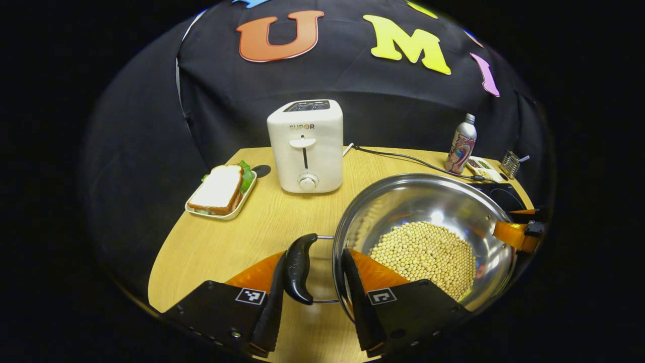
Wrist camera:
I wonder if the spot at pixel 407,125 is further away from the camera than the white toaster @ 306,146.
Yes
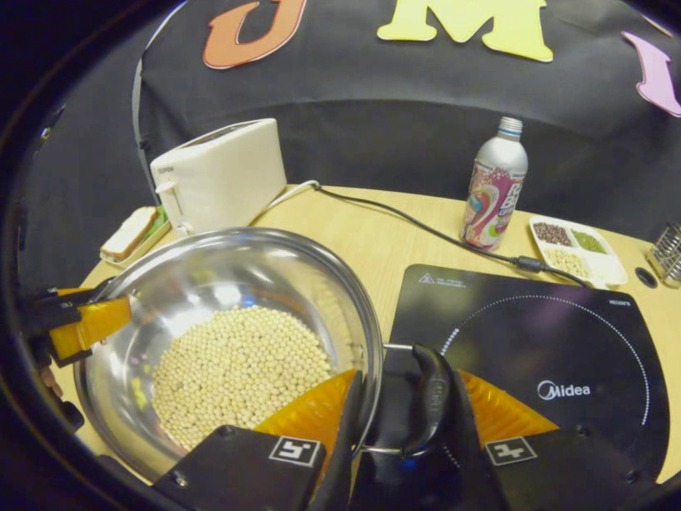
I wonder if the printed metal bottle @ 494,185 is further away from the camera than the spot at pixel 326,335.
Yes
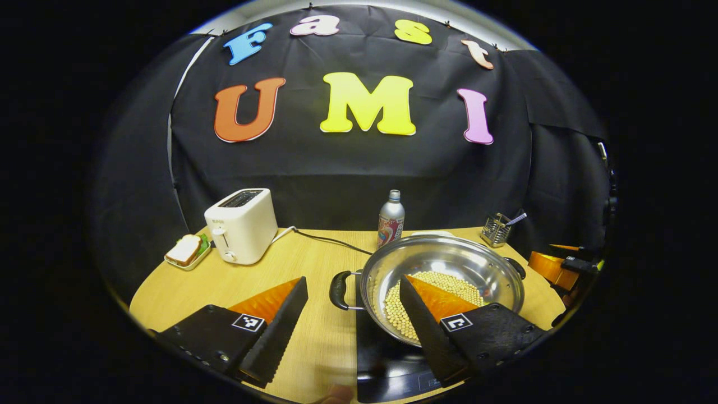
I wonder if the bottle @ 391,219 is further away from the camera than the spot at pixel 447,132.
No
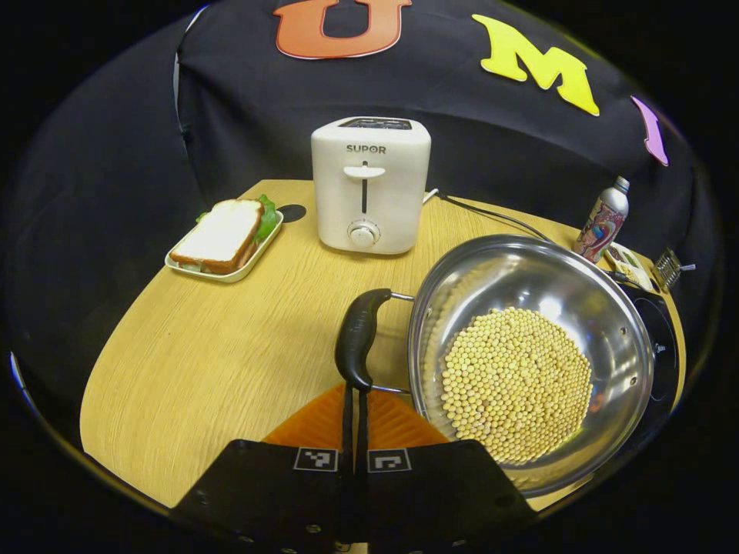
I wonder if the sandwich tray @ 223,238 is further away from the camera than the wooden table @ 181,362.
Yes
